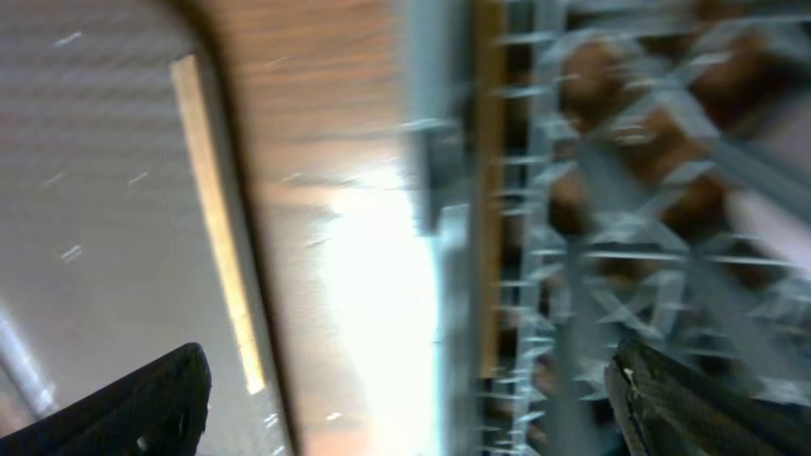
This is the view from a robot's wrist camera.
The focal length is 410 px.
Operator: How much further along its pointing direction must the tool tip go to reach the level of the blurred stick located at x=489, y=217 in cm? Reply in plain English.
Robot: Approximately 11 cm.
Operator: Lateral offset direction of the blurred stick located at x=489, y=217 relative to the TCP: left or right? Reply in plain English.
Robot: The blurred stick located at x=489, y=217? right.
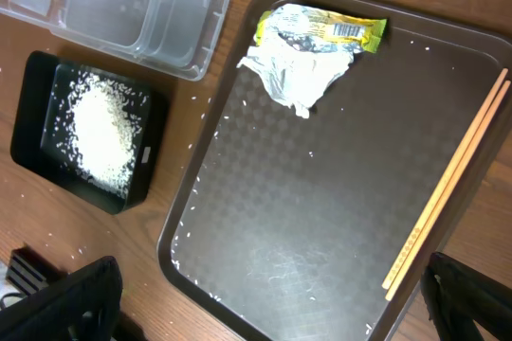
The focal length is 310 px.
Operator: How much further along its pointing direction must the tool tip go to reach the level of the crumpled tissue located at x=298, y=74 in cm? Reply in plain English.
Robot: Approximately 28 cm.
Operator: Lateral offset direction of the crumpled tissue located at x=298, y=74 relative to the TCP: left or right? Reply in plain English.
Robot: The crumpled tissue located at x=298, y=74? right.
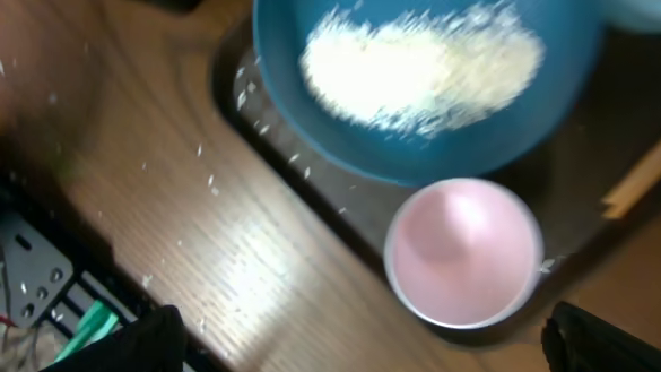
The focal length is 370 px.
Operator: How much further along its pointing direction must the tool tip go to reach the level of the brown tray located at x=329, y=209 in cm? Reply in plain English.
Robot: Approximately 17 cm.
Operator: Lateral offset direction of the brown tray located at x=329, y=209 relative to the TCP: left or right? Reply in plain English.
Robot: The brown tray located at x=329, y=209? left.
